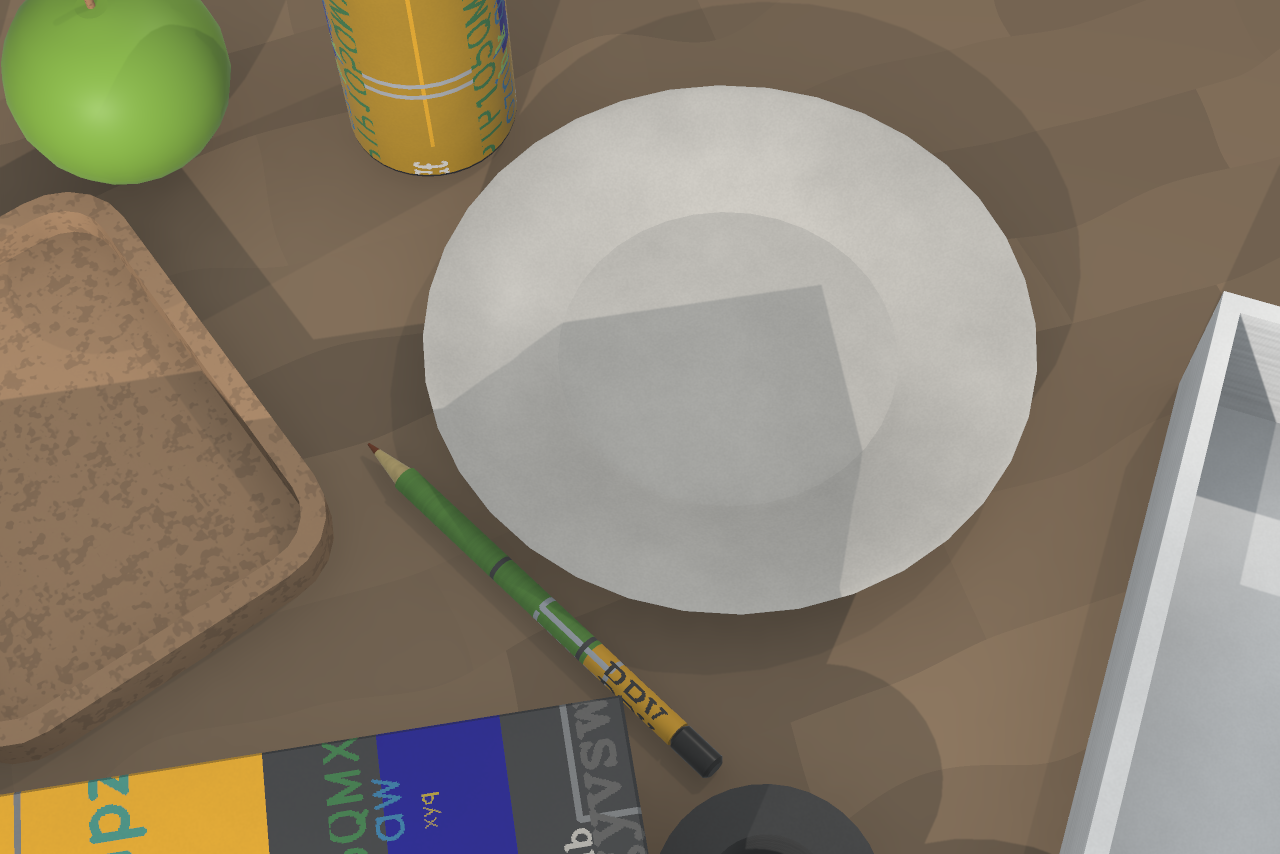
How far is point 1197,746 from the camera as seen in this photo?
51.1cm

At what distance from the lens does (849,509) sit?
537 mm

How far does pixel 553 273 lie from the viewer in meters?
0.58

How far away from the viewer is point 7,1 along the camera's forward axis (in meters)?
0.64

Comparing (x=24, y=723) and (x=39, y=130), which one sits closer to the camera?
(x=24, y=723)

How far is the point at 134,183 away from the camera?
23.18 inches

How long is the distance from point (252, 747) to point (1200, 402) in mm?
269

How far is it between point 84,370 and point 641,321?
6.53 inches

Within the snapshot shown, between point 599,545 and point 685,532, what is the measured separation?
25 millimetres

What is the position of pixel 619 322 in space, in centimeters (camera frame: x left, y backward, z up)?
(0.6, -57.4, 3.1)

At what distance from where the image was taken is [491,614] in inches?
21.03

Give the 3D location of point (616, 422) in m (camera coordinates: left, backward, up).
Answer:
(0.007, -0.558, 0.001)

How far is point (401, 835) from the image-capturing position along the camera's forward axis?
1.437 feet

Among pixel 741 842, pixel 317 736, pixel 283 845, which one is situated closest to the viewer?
pixel 283 845

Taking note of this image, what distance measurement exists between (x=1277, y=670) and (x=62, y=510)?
341mm

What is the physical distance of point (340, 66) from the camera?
0.57 meters

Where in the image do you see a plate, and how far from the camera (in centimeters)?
(730, 349), 56.9 centimeters
